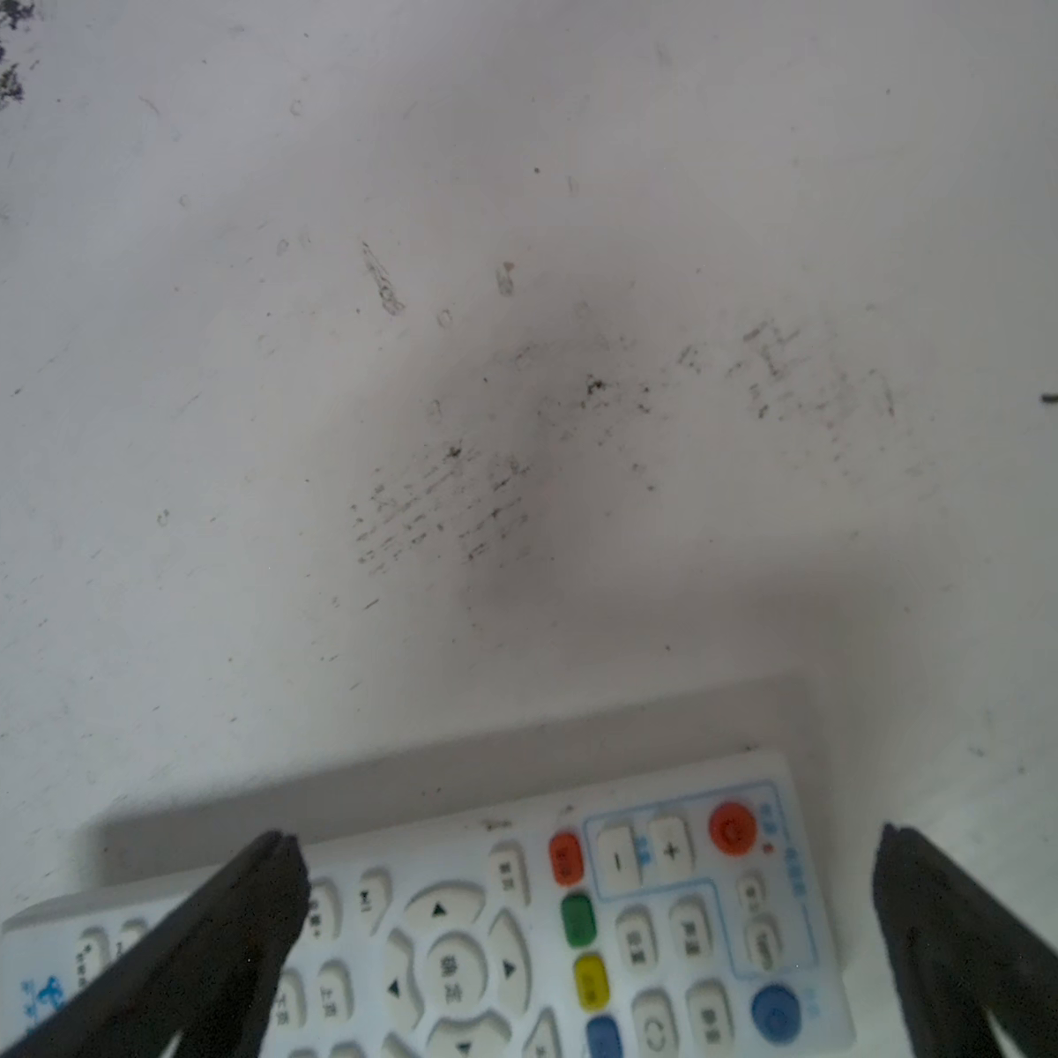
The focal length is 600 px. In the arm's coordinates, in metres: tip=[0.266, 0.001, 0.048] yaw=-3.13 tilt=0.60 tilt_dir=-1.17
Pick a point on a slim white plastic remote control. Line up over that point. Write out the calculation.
Slim white plastic remote control: pixel (607, 920)
Going straight down, the gripper lands at: (615, 801)
Offset right in the picture ≈ -0.001 m
Offset up in the picture ≈ -0.020 m
Picture right, in the arm's axes = (cos(yaw), sin(yaw)) = (cos(-3.13), sin(-3.13)) = (-1.000, -0.012)
Picture up, in the arm's axes = (-sin(yaw), cos(yaw)) = (0.012, -1.000)
Move = offset right × picture right + offset up × picture up = -0.001 × (-1.000, -0.012) + (-0.020) × (0.012, -1.000) = (0.001, 0.020) m
New position = tip + move = (0.266, 0.001) + (0.001, 0.020) = (0.267, 0.021) m
Length of the move = √(0.001² + 0.020²) = 0.02002 m
Lined up already (within 0.02 m)? 0.02002 ≥ 0.02, so no
